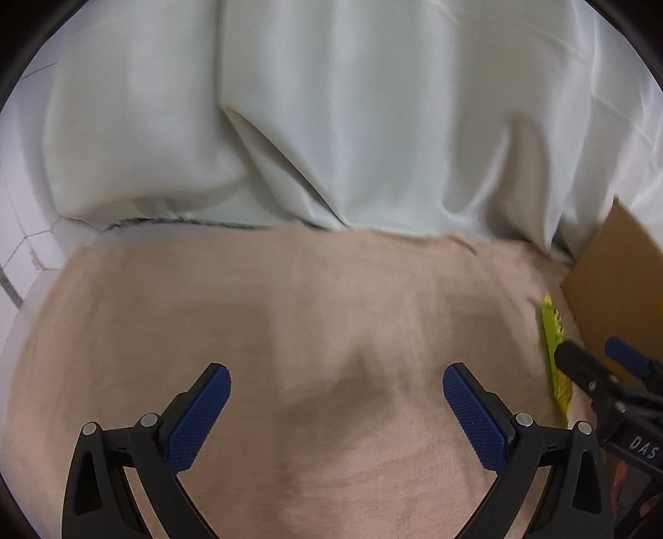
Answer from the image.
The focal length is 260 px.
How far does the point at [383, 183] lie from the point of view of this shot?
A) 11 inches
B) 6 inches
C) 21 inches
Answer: A
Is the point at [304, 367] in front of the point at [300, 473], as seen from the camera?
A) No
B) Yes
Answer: A
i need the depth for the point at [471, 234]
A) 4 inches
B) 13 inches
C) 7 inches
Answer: B
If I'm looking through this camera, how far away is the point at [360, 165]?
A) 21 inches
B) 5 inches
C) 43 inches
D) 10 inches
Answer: D
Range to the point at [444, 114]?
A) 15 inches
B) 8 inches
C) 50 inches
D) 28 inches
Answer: B
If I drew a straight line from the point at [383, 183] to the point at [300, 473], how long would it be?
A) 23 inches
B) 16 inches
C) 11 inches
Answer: C
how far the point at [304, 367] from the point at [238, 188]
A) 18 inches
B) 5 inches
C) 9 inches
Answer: C
